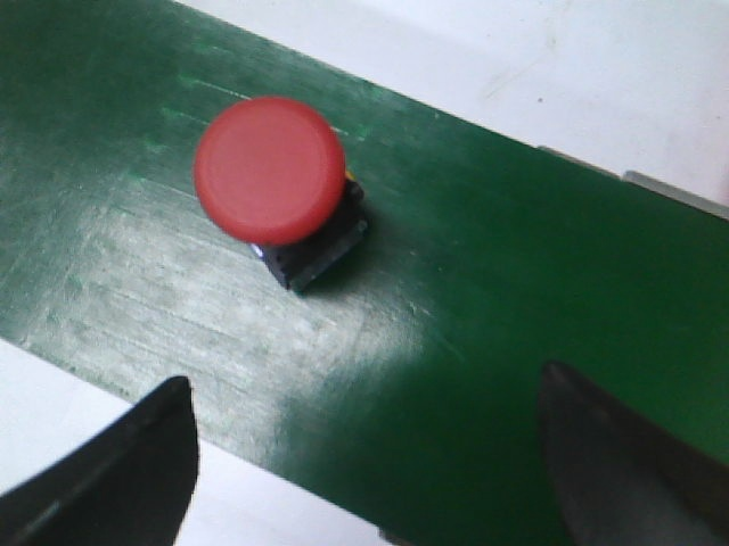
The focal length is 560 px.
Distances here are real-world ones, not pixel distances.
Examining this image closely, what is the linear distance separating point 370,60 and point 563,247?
152mm

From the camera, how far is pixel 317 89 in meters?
0.222

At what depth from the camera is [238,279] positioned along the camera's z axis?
0.210m

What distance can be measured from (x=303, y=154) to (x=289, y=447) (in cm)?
11.1

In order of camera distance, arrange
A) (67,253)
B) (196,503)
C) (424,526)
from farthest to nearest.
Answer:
1. (196,503)
2. (67,253)
3. (424,526)

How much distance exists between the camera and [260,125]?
0.137 metres

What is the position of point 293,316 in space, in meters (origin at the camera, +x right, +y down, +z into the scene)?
(-0.025, 0.021, 0.207)

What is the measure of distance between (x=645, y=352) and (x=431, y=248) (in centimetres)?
8.3

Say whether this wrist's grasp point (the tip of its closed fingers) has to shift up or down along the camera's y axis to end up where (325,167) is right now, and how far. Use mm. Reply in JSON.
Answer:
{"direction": "up", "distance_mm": 54}

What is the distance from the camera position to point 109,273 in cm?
21.2

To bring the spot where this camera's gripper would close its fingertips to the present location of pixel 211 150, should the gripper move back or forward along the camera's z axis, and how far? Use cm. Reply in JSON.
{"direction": "forward", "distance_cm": 2.0}

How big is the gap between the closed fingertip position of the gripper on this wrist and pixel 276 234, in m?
0.048

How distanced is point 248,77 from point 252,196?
0.355ft

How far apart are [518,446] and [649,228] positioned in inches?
3.66

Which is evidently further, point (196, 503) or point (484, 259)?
point (196, 503)

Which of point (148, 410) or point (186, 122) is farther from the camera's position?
point (186, 122)

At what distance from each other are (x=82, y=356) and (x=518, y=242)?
16.5 cm

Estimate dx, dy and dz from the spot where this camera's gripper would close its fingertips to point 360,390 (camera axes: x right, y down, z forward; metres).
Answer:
(-0.003, 0.015, 0.084)

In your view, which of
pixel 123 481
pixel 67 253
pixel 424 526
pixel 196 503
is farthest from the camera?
pixel 196 503

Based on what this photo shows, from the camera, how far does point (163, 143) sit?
221 millimetres

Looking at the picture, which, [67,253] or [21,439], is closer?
[67,253]

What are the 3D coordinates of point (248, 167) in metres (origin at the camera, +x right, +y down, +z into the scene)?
(-0.027, -0.022, 0.136)

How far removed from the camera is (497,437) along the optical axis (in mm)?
196

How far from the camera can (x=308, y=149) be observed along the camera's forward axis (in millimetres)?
136

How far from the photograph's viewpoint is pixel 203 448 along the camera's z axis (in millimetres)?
267

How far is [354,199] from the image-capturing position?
0.180 m

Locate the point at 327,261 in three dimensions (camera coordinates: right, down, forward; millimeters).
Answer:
(-11, 0, 190)
